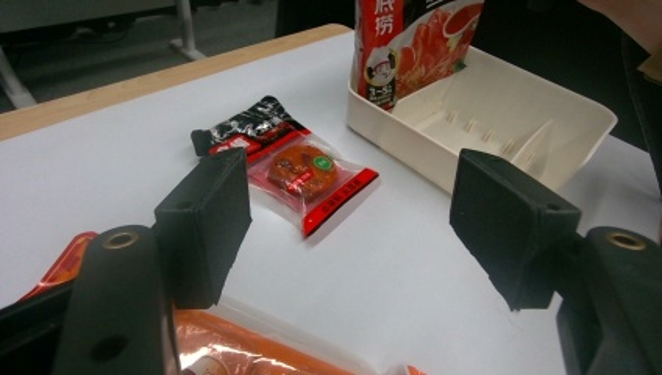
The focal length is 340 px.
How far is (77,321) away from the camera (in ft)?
0.174

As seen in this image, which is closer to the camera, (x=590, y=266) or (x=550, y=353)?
(x=590, y=266)

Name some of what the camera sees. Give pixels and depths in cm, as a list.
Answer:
- small snack packet (300,172): 30.0 cm

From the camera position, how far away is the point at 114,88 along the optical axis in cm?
40.7

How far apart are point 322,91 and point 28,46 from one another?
1921mm

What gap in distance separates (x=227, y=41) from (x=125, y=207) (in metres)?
1.927

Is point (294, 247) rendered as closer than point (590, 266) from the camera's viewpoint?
No

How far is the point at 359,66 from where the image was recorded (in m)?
0.336

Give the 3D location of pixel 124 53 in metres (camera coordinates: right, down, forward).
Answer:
(-1.051, -0.681, 1.708)

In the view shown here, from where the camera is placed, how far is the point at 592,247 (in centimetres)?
6.7

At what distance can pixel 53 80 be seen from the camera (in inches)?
57.80

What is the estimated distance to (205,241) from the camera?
0.076 m

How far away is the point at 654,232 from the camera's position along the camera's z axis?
35.1cm

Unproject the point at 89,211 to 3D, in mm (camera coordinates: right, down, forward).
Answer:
(-190, 19, 265)

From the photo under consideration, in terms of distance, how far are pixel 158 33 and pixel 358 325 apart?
218.1 centimetres

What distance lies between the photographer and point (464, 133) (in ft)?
1.369

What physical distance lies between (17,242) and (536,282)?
12.38 inches

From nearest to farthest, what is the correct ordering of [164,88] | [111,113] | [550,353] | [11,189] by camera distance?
[550,353], [11,189], [111,113], [164,88]
